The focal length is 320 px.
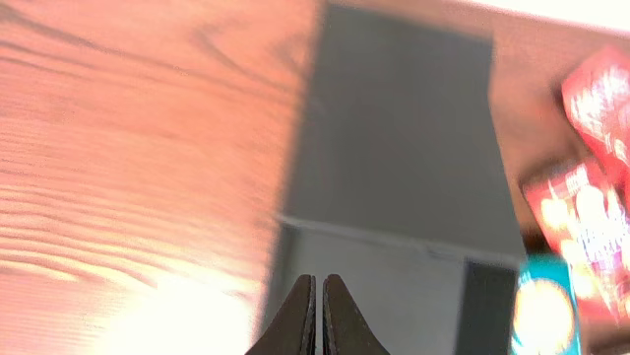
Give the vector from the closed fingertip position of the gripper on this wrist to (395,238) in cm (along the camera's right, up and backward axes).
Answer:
(6.0, -1.2, -14.8)

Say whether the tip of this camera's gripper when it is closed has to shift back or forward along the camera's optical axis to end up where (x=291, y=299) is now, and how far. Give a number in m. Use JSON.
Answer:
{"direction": "back", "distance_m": 0.020}

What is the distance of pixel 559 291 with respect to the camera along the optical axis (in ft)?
0.946

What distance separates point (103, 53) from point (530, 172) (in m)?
0.459

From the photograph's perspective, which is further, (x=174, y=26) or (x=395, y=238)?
(x=174, y=26)

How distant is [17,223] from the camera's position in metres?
0.291

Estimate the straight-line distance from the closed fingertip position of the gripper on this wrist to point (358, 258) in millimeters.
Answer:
231

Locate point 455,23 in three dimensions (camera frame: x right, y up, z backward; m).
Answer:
(0.154, 0.172, -0.355)

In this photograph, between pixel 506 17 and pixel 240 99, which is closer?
pixel 240 99

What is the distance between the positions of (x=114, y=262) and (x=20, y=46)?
22.8cm

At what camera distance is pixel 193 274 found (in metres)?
0.301

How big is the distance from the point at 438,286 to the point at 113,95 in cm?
37.5

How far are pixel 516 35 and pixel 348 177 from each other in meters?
0.274

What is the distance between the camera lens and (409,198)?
263 mm

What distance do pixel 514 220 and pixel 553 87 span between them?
0.640 ft

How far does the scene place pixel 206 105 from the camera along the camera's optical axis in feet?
1.045

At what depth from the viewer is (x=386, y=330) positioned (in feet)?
1.027

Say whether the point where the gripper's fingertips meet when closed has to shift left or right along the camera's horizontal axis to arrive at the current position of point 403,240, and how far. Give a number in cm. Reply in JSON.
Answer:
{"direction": "right", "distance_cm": 6.6}

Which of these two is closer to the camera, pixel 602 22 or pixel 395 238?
pixel 395 238

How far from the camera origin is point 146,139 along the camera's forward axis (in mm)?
309

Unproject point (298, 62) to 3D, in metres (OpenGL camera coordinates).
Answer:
(-0.020, 0.119, -0.332)

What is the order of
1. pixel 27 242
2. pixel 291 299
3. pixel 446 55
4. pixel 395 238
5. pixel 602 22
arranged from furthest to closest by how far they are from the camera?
pixel 602 22 → pixel 446 55 → pixel 27 242 → pixel 395 238 → pixel 291 299

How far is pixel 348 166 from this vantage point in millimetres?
274

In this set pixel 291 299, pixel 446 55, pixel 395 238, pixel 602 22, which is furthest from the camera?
pixel 602 22

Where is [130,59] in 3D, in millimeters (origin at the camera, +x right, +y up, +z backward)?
(-187, 117, -316)

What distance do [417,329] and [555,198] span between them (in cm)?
18.5

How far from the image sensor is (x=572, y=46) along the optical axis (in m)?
0.366
